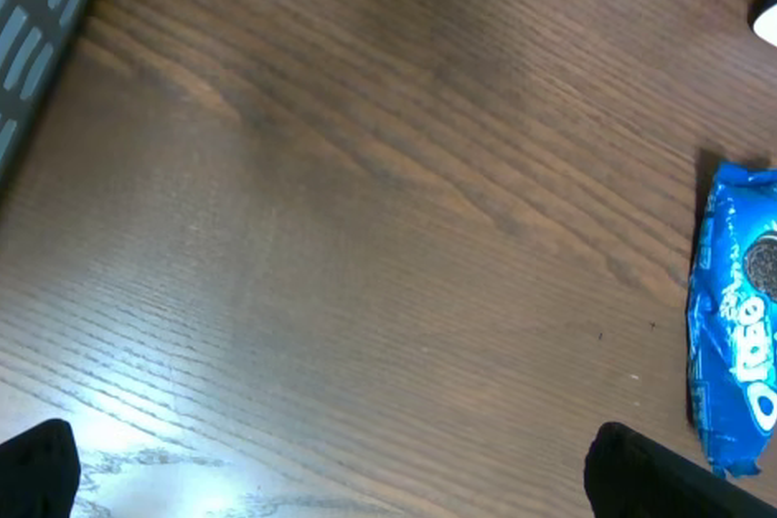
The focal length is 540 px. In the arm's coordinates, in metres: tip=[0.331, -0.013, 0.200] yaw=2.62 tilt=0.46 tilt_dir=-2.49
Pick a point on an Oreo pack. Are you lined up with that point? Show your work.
Oreo pack: pixel (738, 287)
Going straight down, the gripper lands at: (254, 310)
Error right in the picture ≈ 0.296 m
Error up in the picture ≈ 0.013 m
Picture right, in the arm's axes = (cos(yaw), sin(yaw)) = (cos(2.62), sin(2.62)) = (-0.867, 0.498)
Picture up, in the arm's axes = (-sin(yaw), cos(yaw)) = (-0.498, -0.867)
Move = error right × picture right + error up × picture up = 0.296 × (-0.867, 0.498) + 0.013 × (-0.498, -0.867) = (-0.263, 0.136) m
Goal = tip + move = (0.331, -0.013) + (-0.263, 0.136) = (0.068, 0.123) m
Length of the move = √((-0.263)² + 0.136²) = 0.296 m
Lined up (within 0.02 m)? 0.296 ≥ 0.02, so no
